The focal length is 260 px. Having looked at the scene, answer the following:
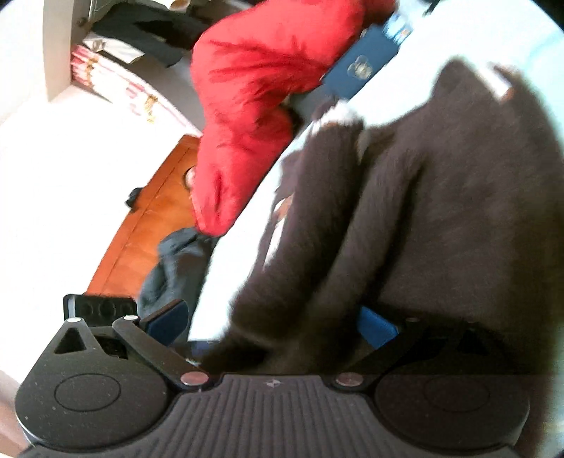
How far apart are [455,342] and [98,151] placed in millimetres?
2005

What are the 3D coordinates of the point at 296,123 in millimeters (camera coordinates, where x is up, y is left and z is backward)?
(431, -84, -879)

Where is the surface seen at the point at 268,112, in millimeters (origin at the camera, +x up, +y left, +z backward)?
(379, 14, -705)

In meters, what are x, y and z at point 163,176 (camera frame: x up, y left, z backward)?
(0.433, 0.714, -1.586)

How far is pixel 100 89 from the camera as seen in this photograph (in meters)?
1.48

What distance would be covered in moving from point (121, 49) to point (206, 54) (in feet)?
4.53

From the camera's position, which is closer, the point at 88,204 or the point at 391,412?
the point at 391,412

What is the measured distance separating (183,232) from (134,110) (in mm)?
1193

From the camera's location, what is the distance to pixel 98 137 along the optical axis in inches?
58.48

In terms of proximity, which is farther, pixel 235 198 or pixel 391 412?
pixel 235 198

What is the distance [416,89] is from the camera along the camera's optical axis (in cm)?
27.7

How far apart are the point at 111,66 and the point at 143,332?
215.9 centimetres

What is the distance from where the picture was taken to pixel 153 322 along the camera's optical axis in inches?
3.60

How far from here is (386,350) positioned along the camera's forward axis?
68 mm

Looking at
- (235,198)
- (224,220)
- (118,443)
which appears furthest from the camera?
(224,220)

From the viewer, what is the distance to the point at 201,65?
2.246 feet

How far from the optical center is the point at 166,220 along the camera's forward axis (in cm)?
146.8

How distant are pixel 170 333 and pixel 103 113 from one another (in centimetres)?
217.7

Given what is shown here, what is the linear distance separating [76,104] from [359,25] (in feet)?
6.95

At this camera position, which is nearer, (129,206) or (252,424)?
(252,424)

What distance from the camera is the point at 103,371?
0.05 metres

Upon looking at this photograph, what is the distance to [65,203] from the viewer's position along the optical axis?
4.163 feet

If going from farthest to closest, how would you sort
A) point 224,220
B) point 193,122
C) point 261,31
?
1. point 193,122
2. point 224,220
3. point 261,31
